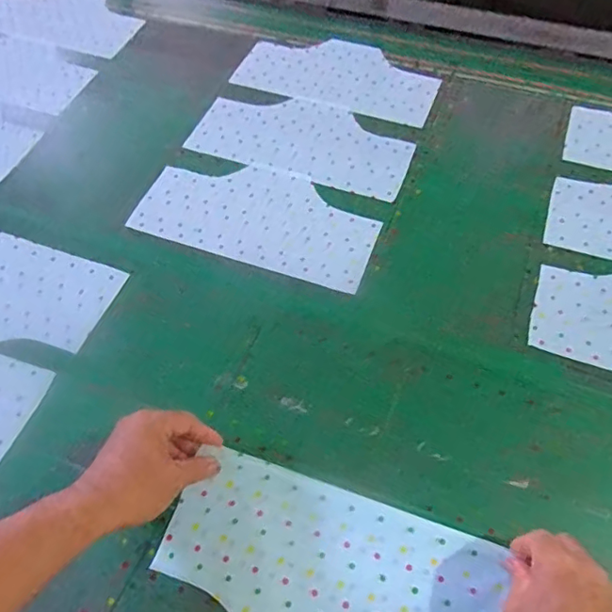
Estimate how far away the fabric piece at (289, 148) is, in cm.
79.5
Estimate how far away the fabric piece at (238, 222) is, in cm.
72.1
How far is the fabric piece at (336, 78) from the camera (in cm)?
87.6
